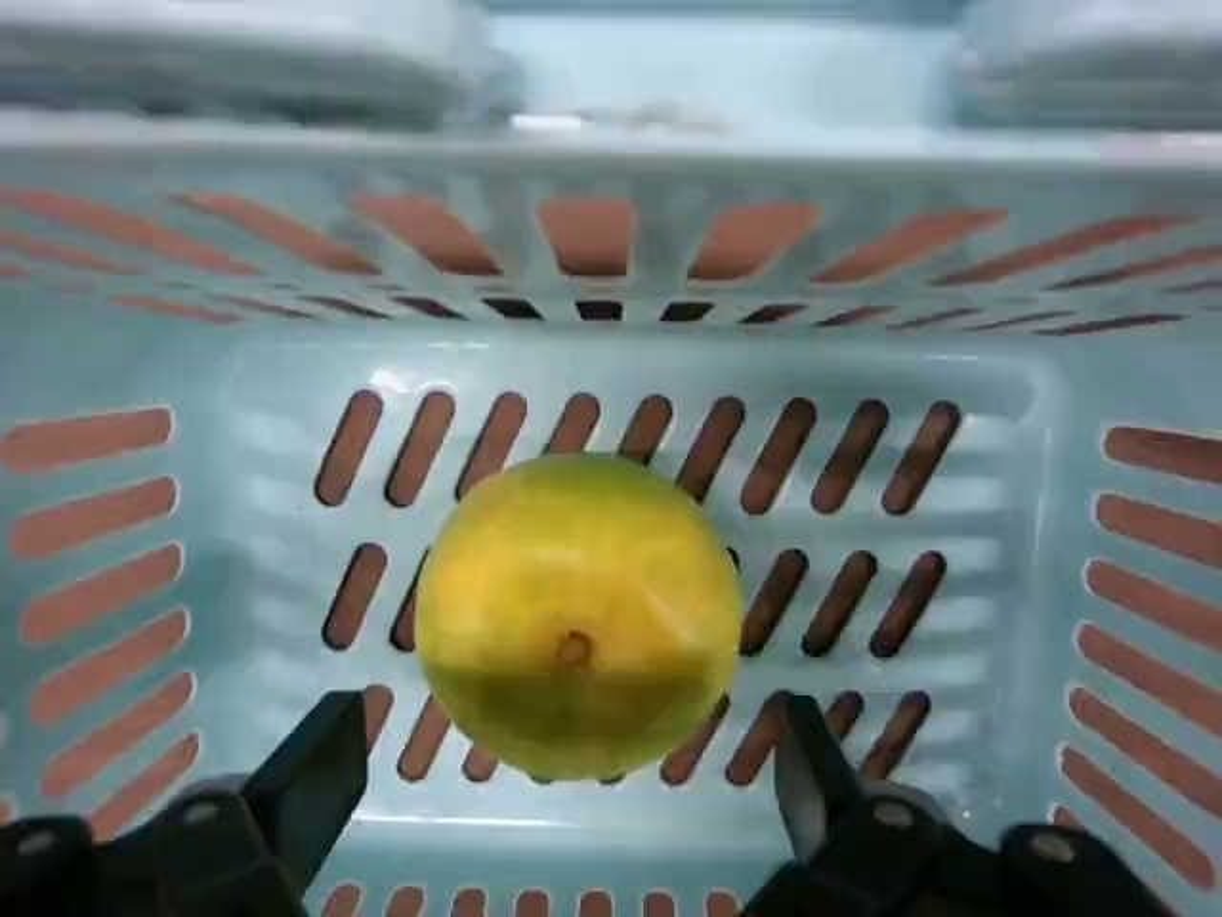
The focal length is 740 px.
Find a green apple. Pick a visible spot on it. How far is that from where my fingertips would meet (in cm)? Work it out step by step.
Where the fingertips would meet: pixel (575, 709), depth ~ 15.6 cm
Green apple: pixel (581, 618), depth ~ 16.7 cm
Forward = object depth - fingertip depth = 16.7 - 15.6 = 1.1 cm
Right of the fingertips ~ 0.1 cm
Down from the fingertips ~ -1.7 cm
Distance = sqrt(forward**2 + right**2 + down**2) = sqrt(1.1**2 + 0.1**2 + (-1.7)**2) = 2.0 cm
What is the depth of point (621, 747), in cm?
17.3
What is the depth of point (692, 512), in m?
0.185
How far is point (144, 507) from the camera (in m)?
0.195
